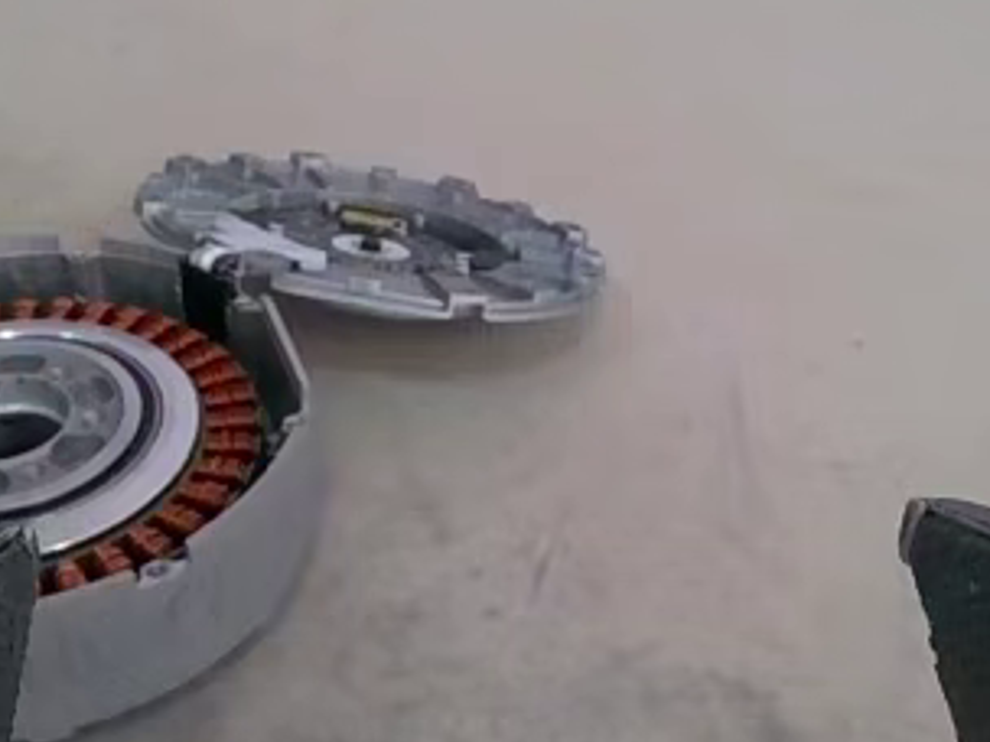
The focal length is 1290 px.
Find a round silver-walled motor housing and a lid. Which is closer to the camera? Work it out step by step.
Round silver-walled motor housing: at (122, 639), depth ≈ 16.4 cm
Lid: at (382, 245), depth ≈ 24.4 cm
Compare the depths: 16.4 < 24.4
Closer to the camera: round silver-walled motor housing
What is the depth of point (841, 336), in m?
0.239
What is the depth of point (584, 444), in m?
0.216
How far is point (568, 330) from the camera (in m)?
0.242
